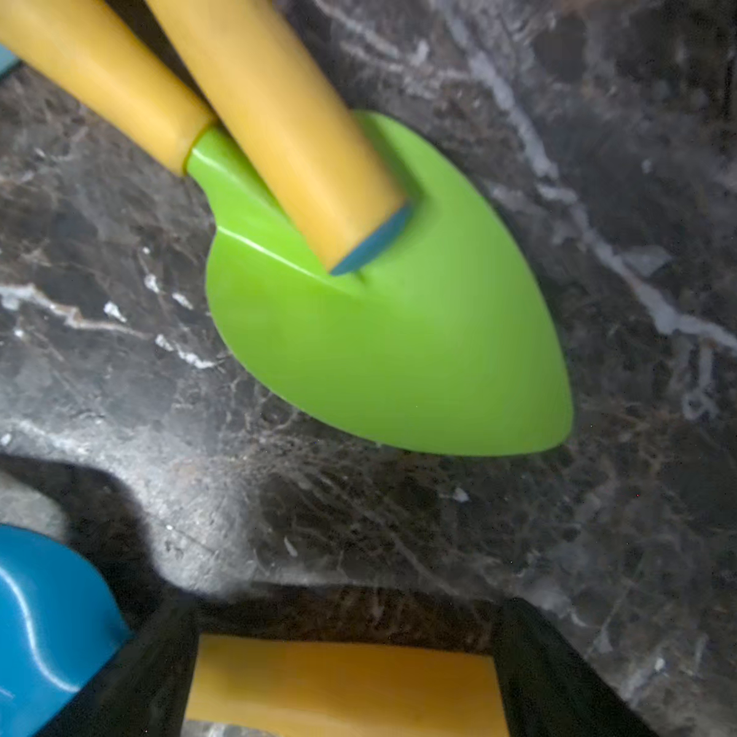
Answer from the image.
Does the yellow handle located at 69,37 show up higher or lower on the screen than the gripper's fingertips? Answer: higher
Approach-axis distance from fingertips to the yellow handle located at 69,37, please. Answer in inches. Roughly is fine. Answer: 2 in
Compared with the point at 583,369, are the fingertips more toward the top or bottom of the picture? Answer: bottom
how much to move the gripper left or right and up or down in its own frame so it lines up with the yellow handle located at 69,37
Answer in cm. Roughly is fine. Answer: 6 cm left, 11 cm up
